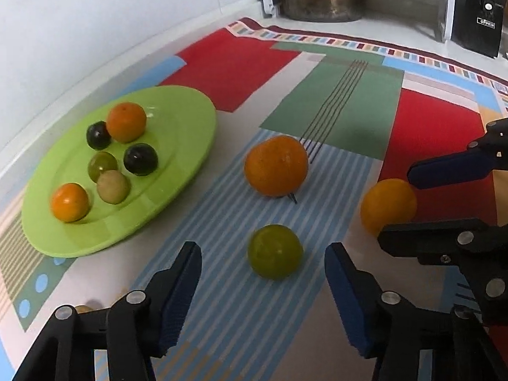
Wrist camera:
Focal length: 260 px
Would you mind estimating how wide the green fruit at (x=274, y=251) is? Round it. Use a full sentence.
The green fruit at (x=274, y=251) is roughly 3 cm across.

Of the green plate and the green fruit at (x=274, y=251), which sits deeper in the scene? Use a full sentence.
Comparing how far the green plate and the green fruit at (x=274, y=251) are from the camera, the farther is the green plate.

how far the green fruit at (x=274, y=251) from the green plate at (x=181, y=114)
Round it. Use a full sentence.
The real-world distance between the green fruit at (x=274, y=251) and the green plate at (x=181, y=114) is approximately 17 cm.

